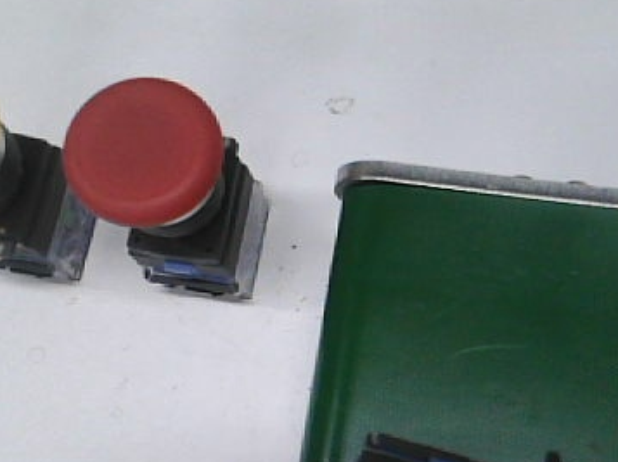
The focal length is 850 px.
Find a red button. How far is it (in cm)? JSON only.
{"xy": [142, 146], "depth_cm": 20.9}
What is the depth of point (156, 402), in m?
0.268
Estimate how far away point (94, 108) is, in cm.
21.2
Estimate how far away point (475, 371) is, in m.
0.198
